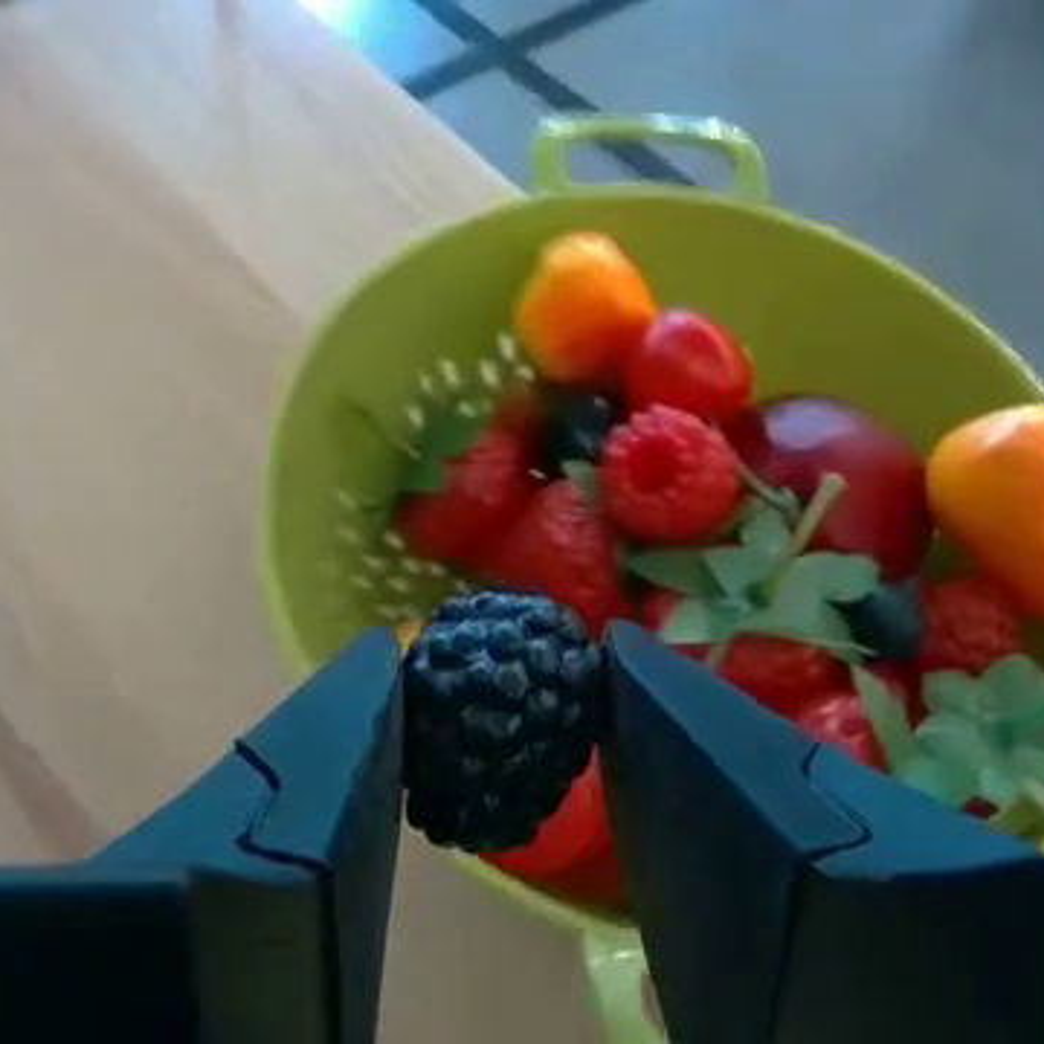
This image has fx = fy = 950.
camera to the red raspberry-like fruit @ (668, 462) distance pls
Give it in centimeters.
approx. 16.4 cm

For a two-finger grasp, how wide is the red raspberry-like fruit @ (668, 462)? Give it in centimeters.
approx. 2.3 cm

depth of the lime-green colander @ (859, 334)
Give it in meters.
approx. 0.204 m

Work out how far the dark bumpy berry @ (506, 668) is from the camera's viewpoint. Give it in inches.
approx. 3.8 in

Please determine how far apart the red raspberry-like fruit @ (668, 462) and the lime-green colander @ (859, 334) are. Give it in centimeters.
approx. 7.2 cm

